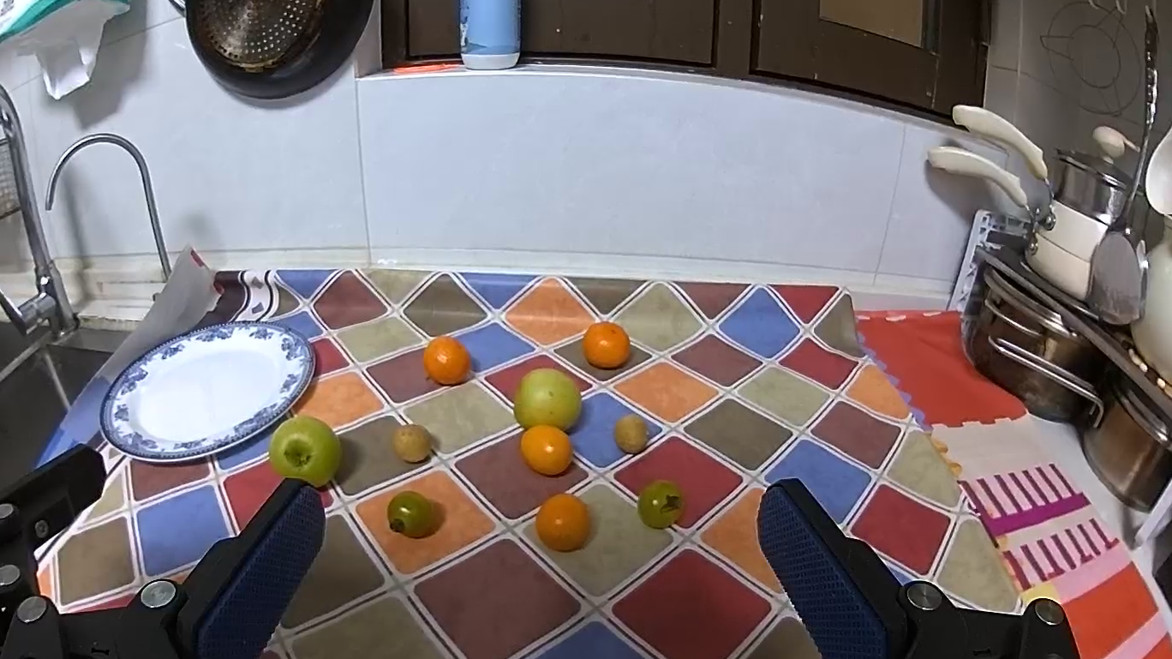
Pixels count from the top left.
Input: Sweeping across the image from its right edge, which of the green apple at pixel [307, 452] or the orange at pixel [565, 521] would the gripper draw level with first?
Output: The orange
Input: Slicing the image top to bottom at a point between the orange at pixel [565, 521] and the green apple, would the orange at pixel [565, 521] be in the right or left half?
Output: Right
